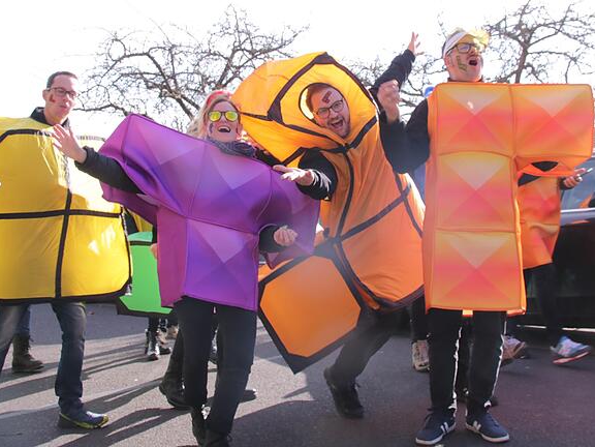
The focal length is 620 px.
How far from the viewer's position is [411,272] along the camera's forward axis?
3347mm

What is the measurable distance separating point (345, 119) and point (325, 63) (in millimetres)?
321

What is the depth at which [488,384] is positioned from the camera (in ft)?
10.3

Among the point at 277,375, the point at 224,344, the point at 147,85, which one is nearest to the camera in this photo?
the point at 224,344

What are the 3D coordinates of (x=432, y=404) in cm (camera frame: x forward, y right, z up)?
(323, 69, -93)

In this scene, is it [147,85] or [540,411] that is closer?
[540,411]

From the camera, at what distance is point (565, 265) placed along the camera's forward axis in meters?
4.89

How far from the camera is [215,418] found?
110 inches

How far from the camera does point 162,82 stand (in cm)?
1846

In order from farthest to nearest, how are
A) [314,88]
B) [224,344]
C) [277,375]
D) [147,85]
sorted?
1. [147,85]
2. [277,375]
3. [314,88]
4. [224,344]

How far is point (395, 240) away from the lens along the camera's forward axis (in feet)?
11.0

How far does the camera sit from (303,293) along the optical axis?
356 cm

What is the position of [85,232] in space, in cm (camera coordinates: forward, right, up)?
(352, -123, -5)

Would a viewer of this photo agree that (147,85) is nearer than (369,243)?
No

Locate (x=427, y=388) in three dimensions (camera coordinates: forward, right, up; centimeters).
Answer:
(427, 88, -112)

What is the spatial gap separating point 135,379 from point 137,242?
3.51 feet

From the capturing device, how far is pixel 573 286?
15.9 ft

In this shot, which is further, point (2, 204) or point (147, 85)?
point (147, 85)

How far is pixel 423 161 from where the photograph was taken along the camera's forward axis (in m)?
3.13

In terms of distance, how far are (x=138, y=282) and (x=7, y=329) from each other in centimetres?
141

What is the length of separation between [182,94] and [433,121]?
52.7ft

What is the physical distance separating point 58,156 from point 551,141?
2.65m

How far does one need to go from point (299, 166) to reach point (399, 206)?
1.91 feet
